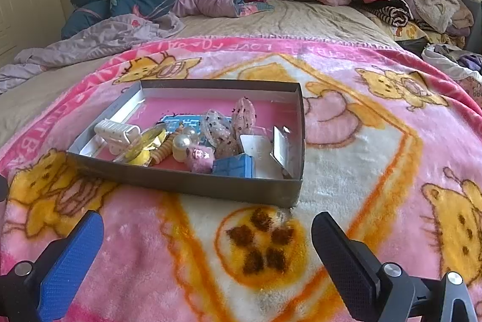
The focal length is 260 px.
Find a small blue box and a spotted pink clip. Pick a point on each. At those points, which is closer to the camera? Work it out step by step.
Small blue box: pixel (233, 166), depth ≈ 26.6 cm
Spotted pink clip: pixel (245, 114), depth ≈ 34.0 cm
Depths: 26.6 < 34.0
Closer: small blue box
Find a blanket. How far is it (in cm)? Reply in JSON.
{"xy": [260, 251], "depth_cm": 22.3}
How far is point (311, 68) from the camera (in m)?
0.54
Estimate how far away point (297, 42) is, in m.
0.69
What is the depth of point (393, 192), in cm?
23.9
